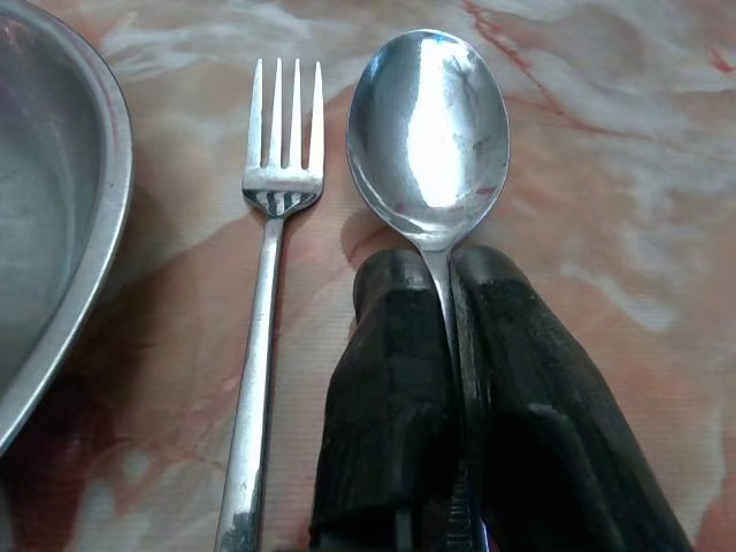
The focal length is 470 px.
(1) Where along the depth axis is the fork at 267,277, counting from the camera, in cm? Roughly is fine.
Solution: approximately 11 cm
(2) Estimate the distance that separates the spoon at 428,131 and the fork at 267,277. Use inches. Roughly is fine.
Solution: approximately 2 in
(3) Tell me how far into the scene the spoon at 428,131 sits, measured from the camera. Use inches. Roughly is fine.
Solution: approximately 5 in
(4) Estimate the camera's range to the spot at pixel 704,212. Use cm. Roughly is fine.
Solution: approximately 14 cm
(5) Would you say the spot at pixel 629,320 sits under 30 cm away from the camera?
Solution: yes
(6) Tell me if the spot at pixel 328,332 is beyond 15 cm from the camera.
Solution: no
